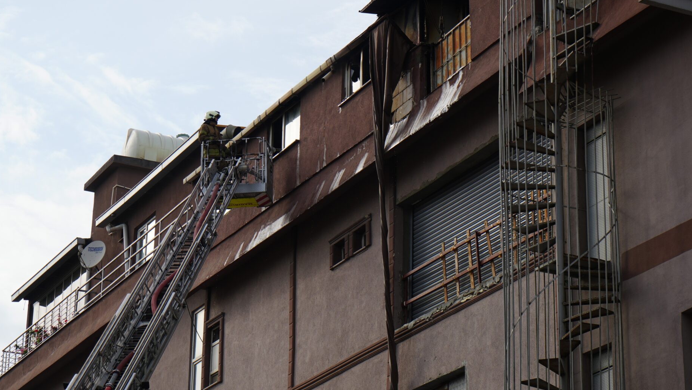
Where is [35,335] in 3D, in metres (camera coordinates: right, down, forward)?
(-8.90, 4.04, 36.19)

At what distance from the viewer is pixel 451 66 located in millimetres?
20897

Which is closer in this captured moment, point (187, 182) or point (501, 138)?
point (501, 138)

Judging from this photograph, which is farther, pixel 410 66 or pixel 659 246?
pixel 410 66

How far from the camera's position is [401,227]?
2108 centimetres

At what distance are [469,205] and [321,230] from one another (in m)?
4.45

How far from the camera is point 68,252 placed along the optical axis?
35394 mm

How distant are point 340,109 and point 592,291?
8.72 metres

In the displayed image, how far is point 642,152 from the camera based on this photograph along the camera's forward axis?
15969mm

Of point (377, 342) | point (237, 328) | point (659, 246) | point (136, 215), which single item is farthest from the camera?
point (136, 215)

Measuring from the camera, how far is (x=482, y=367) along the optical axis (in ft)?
59.0

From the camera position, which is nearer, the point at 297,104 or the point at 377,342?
the point at 377,342

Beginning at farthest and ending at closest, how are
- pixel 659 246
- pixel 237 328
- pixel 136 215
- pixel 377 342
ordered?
1. pixel 136 215
2. pixel 237 328
3. pixel 377 342
4. pixel 659 246

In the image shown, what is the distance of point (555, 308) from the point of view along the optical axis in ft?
53.9

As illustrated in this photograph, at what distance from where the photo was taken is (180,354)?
27460 mm

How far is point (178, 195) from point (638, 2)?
15970mm

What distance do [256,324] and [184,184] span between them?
5137mm

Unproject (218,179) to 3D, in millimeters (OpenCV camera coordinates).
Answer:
(-2581, -324, 25609)

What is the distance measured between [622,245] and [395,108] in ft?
22.5

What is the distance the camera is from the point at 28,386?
113 feet

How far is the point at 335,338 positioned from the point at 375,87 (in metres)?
4.38

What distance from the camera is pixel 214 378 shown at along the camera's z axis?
2585 cm

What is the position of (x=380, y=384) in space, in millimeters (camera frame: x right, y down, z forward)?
(549, 3030, 20344)
